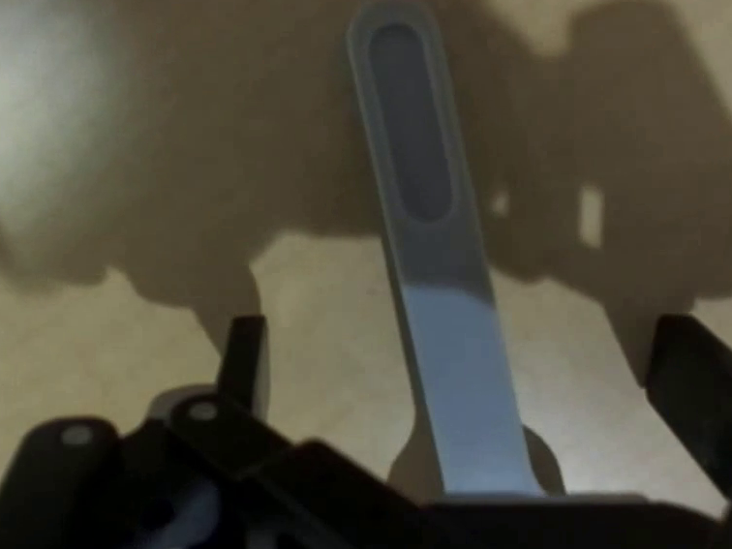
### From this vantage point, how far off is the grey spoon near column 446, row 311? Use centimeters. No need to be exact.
Approx. 16 centimeters.

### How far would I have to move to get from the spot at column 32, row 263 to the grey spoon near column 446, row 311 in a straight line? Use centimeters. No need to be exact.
Approx. 10 centimeters.

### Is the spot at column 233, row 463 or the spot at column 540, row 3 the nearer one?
The spot at column 233, row 463.

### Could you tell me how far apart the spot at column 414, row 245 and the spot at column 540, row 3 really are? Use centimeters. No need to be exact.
Approx. 6 centimeters.

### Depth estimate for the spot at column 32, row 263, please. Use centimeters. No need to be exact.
Approx. 16 centimeters.

